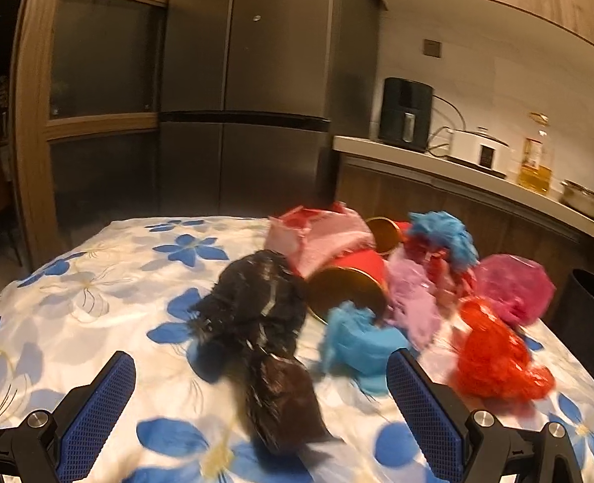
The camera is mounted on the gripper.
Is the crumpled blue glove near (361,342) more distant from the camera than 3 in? Yes.
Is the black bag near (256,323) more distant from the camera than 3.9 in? Yes.
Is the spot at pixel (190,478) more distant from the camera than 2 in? Yes.
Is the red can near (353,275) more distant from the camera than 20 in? No.
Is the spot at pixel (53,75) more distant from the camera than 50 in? No.
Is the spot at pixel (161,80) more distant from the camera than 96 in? No.
